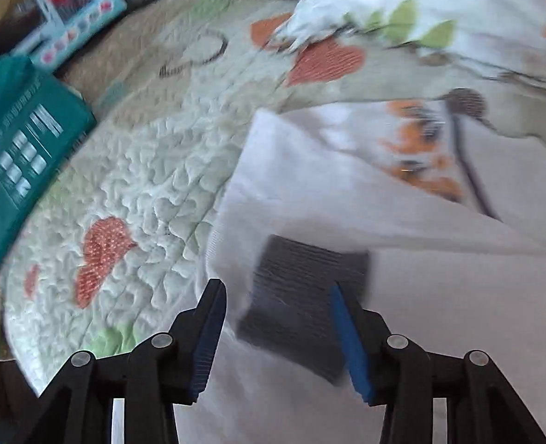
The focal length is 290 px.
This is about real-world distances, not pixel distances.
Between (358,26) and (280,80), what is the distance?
4.92 inches

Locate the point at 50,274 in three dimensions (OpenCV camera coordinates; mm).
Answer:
(-243, 59, 237)

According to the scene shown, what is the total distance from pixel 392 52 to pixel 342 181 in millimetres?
188

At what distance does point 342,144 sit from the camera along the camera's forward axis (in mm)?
224

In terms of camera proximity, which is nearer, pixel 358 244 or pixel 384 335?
pixel 384 335

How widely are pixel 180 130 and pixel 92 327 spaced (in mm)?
216

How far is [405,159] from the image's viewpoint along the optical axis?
7.92 inches

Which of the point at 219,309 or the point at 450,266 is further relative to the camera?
the point at 450,266

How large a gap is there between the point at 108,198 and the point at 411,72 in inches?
13.57

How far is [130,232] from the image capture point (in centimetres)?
23.3

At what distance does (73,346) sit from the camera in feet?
0.63

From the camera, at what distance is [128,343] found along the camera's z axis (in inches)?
7.28

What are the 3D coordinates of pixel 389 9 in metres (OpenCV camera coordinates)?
(0.132, -0.238, 0.235)

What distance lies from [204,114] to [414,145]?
0.699ft

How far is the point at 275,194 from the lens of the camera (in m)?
0.21

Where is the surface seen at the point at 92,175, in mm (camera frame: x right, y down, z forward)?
(-214, -53, 285)

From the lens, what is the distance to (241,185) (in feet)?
0.72

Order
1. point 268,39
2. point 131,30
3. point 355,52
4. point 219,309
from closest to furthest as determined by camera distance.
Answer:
point 219,309 < point 355,52 < point 268,39 < point 131,30

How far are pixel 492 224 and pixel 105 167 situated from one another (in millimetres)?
377

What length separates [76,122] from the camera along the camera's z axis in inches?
12.13

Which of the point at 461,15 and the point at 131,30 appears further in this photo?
the point at 131,30

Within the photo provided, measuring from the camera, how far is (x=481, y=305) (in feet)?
0.45

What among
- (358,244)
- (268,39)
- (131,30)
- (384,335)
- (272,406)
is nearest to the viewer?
(384,335)
